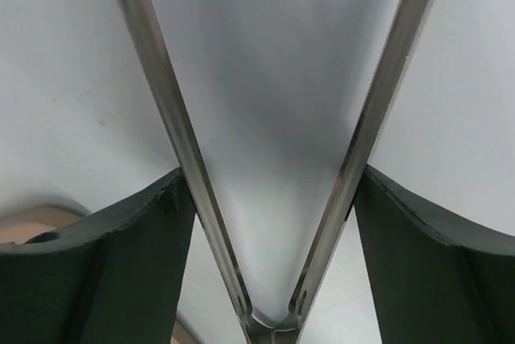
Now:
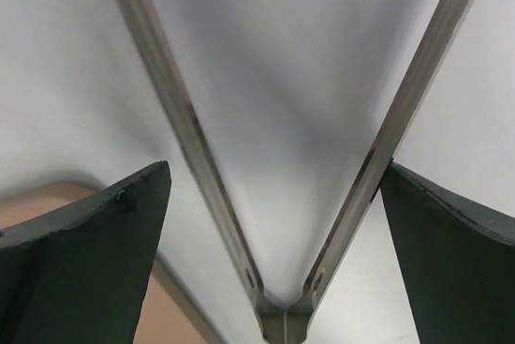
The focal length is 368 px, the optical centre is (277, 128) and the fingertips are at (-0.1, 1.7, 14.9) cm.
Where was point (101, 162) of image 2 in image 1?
[86, 184]
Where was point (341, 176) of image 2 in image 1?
[320, 190]
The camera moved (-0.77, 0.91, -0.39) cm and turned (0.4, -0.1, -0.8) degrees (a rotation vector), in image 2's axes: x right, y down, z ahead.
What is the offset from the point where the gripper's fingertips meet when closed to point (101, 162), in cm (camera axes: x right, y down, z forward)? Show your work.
In image 1: (86, 184)
Lens distortion: small
With the camera's turn undone = (86, 184) rotated by (-0.4, 0.1, 0.8) degrees = (86, 184)
Parallax in y = 184 - 162 = 22 px
Pixels from centre = 184 - 128 = 56 px
Depth = (focal length * move down - pixels from centre * move ahead) / parallax = (368 * 0.91 - 56 * (-0.39)) / 22 = (334.88 - (-21.84)) / 22 = 356.72 / 22 = 16.2 cm
Right of the camera = (x - centre x) * depth / focal length = (101 - 277) * 16.2 / 368 = -7.7 cm
Down from the camera = (y - centre y) * depth / focal length = (162 - 128) * 16.2 / 368 = 1.5 cm
From the fingertips = (right, down, depth) - fingertips = (-7.7, 1.5, 16.2) - (-0.1, 1.7, 14.9) = (-7.6, -0.2, 1.3) cm
Between the fingers? no
